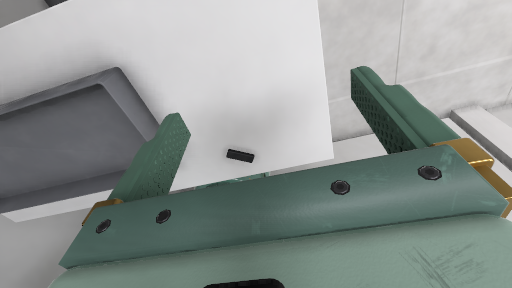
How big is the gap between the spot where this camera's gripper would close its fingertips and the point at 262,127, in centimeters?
23.6

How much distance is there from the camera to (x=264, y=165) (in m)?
0.444

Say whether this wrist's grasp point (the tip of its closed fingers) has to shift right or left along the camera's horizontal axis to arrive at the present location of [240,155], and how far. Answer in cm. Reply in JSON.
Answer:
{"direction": "left", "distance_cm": 3.2}

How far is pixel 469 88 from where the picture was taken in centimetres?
123.0

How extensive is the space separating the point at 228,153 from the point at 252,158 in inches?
1.77

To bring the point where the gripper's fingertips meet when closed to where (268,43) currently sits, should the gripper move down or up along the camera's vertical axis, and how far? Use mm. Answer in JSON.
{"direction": "up", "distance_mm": 106}

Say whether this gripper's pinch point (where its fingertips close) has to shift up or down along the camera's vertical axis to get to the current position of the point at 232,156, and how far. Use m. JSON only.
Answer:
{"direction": "down", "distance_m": 0.048}

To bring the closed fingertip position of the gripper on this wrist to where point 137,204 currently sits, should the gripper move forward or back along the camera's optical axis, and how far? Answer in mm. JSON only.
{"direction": "back", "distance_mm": 76}

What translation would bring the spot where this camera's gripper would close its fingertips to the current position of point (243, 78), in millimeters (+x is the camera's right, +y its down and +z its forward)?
(-22, -69, 180)

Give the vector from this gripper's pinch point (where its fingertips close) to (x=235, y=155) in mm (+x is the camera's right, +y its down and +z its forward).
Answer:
(-42, 46, 266)

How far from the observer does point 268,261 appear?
0.048 m

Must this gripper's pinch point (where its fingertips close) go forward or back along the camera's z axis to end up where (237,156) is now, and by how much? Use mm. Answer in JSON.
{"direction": "forward", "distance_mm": 268}

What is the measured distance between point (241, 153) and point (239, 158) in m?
0.012

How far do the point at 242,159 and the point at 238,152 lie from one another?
0.017m

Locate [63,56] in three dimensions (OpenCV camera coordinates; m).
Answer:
(-0.260, -0.118, 0.311)

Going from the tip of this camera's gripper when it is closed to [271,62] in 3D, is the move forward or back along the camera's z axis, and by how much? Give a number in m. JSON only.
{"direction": "forward", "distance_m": 0.165}

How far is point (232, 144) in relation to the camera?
0.410m

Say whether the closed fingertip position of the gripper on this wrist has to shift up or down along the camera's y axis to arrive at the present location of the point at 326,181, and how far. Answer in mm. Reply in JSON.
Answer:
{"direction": "down", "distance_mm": 35}

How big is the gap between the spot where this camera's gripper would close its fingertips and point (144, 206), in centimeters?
9.8

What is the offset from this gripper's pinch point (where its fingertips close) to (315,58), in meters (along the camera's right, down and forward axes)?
(0.077, -0.091, 0.162)
